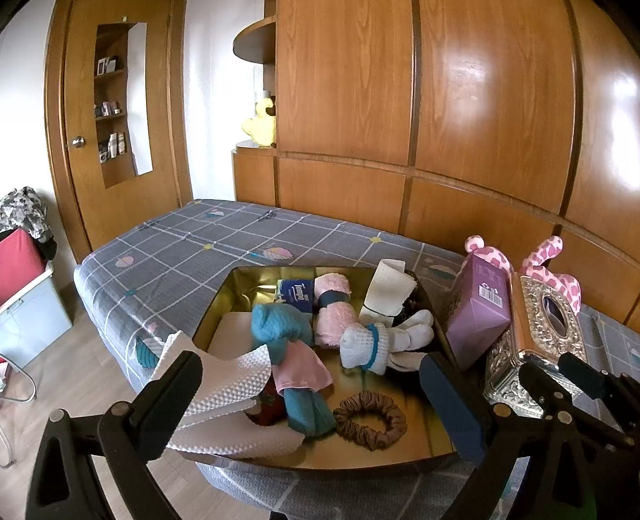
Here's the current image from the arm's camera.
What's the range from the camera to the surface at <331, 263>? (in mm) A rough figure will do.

499 mm

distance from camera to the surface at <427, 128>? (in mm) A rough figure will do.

497 mm

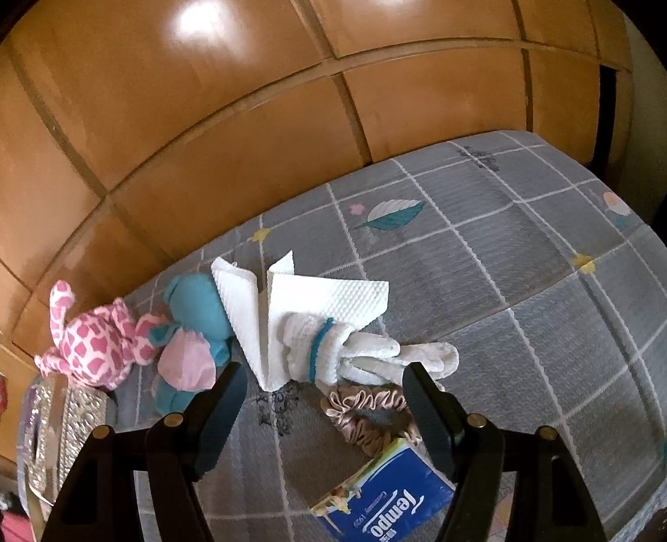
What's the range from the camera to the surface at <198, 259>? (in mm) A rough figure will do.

378 mm

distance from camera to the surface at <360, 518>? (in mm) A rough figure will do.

106 mm

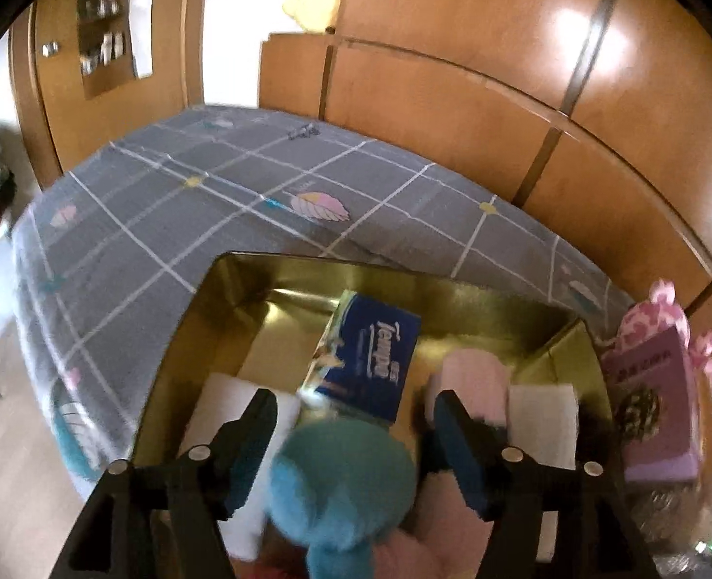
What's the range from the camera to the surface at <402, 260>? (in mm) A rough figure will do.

271 mm

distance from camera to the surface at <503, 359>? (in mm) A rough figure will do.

214 mm

